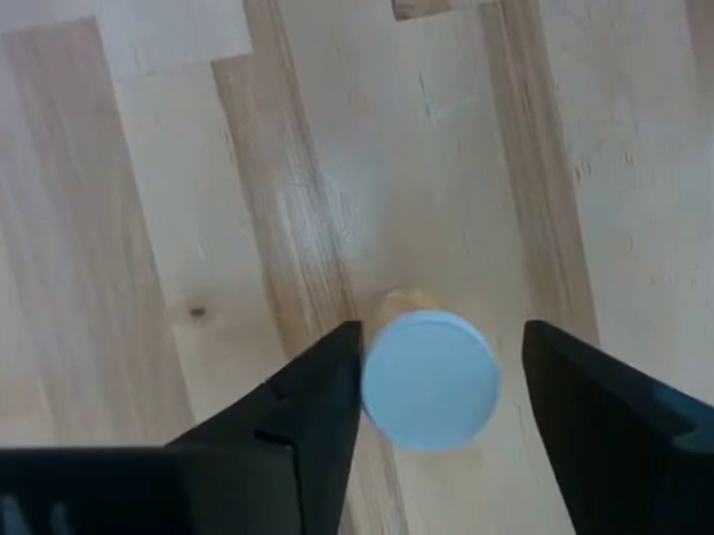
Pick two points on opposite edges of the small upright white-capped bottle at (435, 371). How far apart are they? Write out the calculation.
Actual size: about 2.6 cm
Opposite edges: (364, 367), (502, 375)
Size in pixels = sqrt((502 - 364)^2 + (375 - 367)^2) = 138 px
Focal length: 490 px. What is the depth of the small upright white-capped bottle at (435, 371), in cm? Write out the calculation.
Distance from the camera = focal length * actual size / size in pixels = 490 * 2.6 / 138 = 9.2 cm
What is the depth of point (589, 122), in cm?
14.8
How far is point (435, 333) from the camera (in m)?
0.090
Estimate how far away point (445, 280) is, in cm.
15.0
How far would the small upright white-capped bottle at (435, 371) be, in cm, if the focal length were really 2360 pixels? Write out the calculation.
Distance from the camera = focal length * actual size / size in pixels = 2360 * 2.6 / 138 = 44.5 cm
